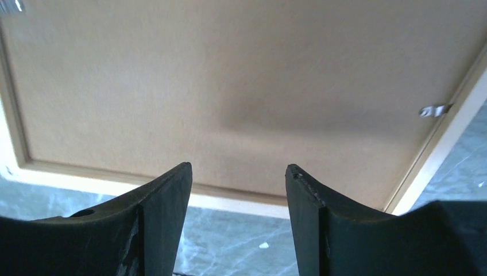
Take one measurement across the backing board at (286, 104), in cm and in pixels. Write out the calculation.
True span ~ 31.2 cm
Endpoints: (18, 104), (432, 104)
Apparent span = 432 - 18 = 414 px
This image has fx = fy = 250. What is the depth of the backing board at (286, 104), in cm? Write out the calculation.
Depth = focal length * true span / apparent span = 250 * 31.2 / 414 = 18.8 cm
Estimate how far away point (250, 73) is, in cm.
17.4
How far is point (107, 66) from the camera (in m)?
0.17
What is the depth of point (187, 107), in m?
0.18
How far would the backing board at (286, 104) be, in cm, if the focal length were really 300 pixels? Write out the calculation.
Depth = focal length * true span / apparent span = 300 * 31.2 / 414 = 22.6 cm
